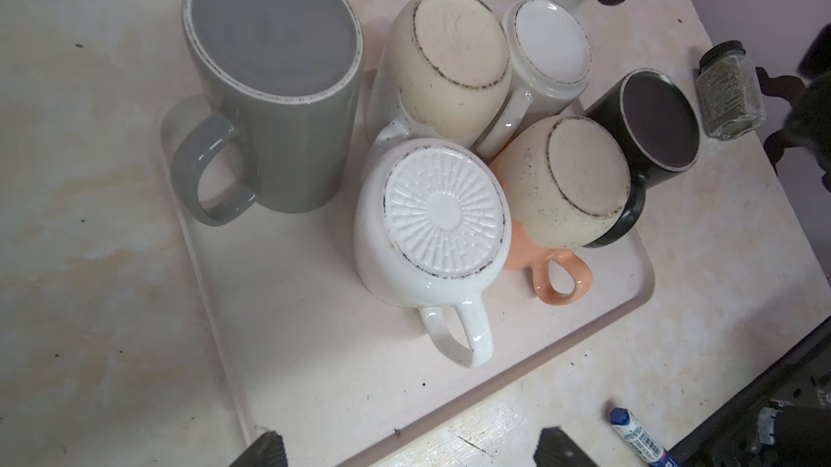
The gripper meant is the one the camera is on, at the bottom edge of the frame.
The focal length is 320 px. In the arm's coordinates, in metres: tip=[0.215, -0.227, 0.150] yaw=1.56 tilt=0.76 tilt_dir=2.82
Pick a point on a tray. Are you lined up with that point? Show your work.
Tray: at (341, 377)
Going straight down, the gripper lands at: (348, 399)
Offset right in the picture ≈ -0.006 m
Offset up in the picture ≈ 0.014 m
Picture right, in the arm's axes = (cos(yaw), sin(yaw)) = (cos(1.56), sin(1.56)) = (0.011, 1.000)
Picture up, in the arm's axes = (-sin(yaw), cos(yaw)) = (-1.000, 0.011)
Move = offset right × picture right + offset up × picture up = -0.006 × (0.011, 1.000) + 0.014 × (-1.000, 0.011) = (-0.014, -0.006) m
New position = tip + move = (0.215, -0.227) + (-0.014, -0.006) = (0.201, -0.233) m
Length of the move = √((-0.014)² + (-0.006)²) = 0.015 m
Lined up (within 0.02 m)? 0.015 < 0.02, so yes
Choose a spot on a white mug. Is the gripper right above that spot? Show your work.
White mug: at (440, 88)
Going straight down, the gripper lands at: (348, 399)
Offset right in the picture ≈ 0.036 m
Offset up in the picture ≈ 0.171 m
Picture right, in the arm's axes = (cos(yaw), sin(yaw)) = (cos(1.56), sin(1.56)) = (0.011, 1.000)
Picture up, in the arm's axes = (-sin(yaw), cos(yaw)) = (-1.000, 0.011)
Move = offset right × picture right + offset up × picture up = 0.036 × (0.011, 1.000) + 0.171 × (-1.000, 0.011) = (-0.171, 0.038) m
New position = tip + move = (0.215, -0.227) + (-0.171, 0.038) = (0.044, -0.189) m
Length of the move = √((-0.171)² + 0.038²) = 0.175 m
Lined up (within 0.02 m)? 0.175 ≥ 0.02, so no
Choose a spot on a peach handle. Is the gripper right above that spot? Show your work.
Peach handle: at (563, 256)
Going straight down, the gripper lands at: (348, 399)
Offset right in the picture ≈ 0.151 m
Offset up in the picture ≈ 0.096 m
Picture right, in the arm's axes = (cos(yaw), sin(yaw)) = (cos(1.56), sin(1.56)) = (0.011, 1.000)
Picture up, in the arm's axes = (-sin(yaw), cos(yaw)) = (-1.000, 0.011)
Move = offset right × picture right + offset up × picture up = 0.151 × (0.011, 1.000) + 0.096 × (-1.000, 0.011) = (-0.094, 0.152) m
New position = tip + move = (0.215, -0.227) + (-0.094, 0.152) = (0.121, -0.075) m
Length of the move = √((-0.094)² + 0.152²) = 0.179 m
Lined up (within 0.02 m)? 0.179 ≥ 0.02, so no
